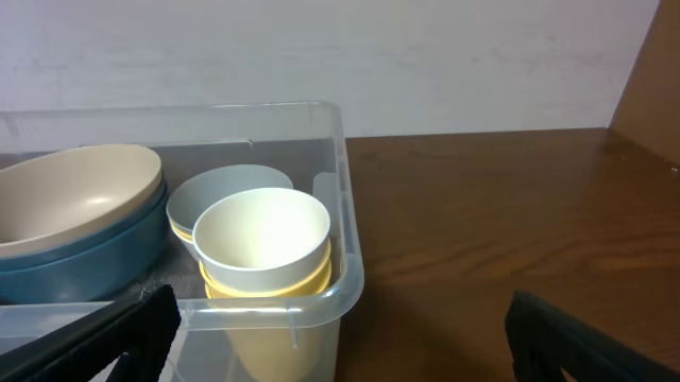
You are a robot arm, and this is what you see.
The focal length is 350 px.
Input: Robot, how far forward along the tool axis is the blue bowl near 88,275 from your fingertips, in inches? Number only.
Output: 5.9
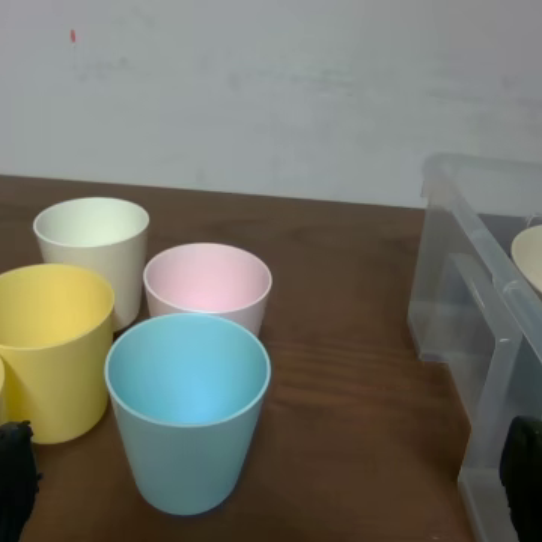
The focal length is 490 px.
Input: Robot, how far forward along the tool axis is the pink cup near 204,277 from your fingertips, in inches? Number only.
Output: 9.0
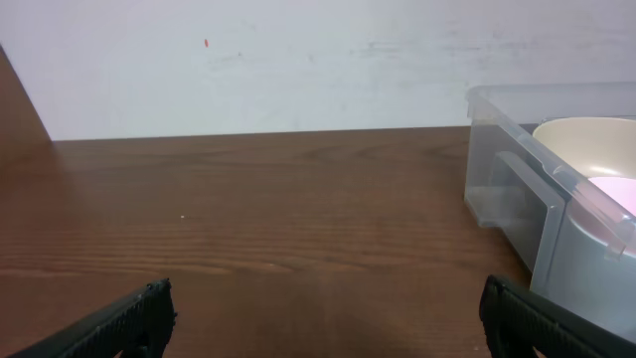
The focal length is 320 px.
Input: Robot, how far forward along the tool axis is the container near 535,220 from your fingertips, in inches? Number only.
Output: 6.5
